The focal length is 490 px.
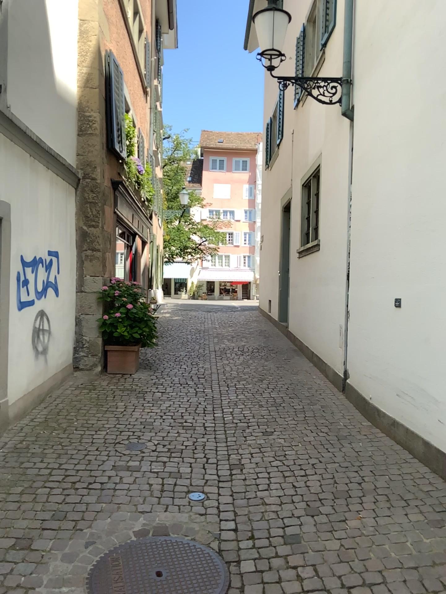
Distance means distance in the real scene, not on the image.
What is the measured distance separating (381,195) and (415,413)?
6.75 feet

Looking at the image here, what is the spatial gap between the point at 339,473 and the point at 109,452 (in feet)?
6.00

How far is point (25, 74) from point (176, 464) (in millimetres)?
3939

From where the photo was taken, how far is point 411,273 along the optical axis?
4.07 m

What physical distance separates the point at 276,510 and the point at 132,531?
0.91m

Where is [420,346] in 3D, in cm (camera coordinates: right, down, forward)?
(154, 40, 387)

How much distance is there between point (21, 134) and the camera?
4.59 meters

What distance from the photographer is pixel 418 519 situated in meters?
2.98

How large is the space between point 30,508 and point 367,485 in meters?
2.25

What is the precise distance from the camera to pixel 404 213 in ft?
13.8

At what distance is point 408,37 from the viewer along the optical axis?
13.7 feet

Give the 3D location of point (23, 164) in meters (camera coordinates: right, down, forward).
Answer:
(-1.94, -1.26, 4.77)

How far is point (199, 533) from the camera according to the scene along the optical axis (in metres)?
2.94

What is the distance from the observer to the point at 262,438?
4.41 meters

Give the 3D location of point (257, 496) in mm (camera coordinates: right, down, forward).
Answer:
(231, 1372, 3367)

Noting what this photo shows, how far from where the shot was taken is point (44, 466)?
12.2 ft

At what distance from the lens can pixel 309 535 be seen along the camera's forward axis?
2.87 meters

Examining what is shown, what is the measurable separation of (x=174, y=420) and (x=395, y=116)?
3.52 m
